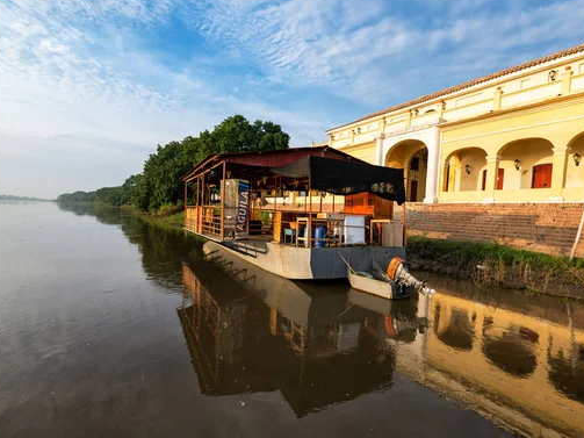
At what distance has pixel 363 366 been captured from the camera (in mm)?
4973

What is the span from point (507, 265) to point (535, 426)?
8024 mm

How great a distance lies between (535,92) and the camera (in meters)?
14.4

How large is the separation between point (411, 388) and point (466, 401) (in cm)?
66

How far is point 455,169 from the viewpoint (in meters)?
19.1

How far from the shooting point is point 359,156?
22.2 metres

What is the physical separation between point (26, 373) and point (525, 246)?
542 inches

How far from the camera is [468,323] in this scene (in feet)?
22.8

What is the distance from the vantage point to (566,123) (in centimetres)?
1282

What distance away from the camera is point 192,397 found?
4028 millimetres

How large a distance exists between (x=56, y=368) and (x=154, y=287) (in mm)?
4739

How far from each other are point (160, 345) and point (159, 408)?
186cm

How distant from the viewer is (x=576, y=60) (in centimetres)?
1448

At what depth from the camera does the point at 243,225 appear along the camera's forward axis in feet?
35.3

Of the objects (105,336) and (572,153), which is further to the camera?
(572,153)

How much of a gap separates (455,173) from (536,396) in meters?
16.9

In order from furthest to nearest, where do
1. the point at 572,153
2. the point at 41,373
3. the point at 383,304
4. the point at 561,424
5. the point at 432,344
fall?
the point at 572,153 > the point at 383,304 > the point at 432,344 > the point at 41,373 > the point at 561,424

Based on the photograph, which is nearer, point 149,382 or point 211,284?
point 149,382

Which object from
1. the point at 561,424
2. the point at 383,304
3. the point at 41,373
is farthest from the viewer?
the point at 383,304

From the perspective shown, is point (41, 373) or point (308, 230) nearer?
point (41, 373)

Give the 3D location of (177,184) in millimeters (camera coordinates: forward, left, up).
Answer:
(40902, 14556, 4395)

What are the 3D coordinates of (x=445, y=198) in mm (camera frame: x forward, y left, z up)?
(16433, -7823, 1063)

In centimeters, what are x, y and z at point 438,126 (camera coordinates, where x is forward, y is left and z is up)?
(1734, -785, 498)
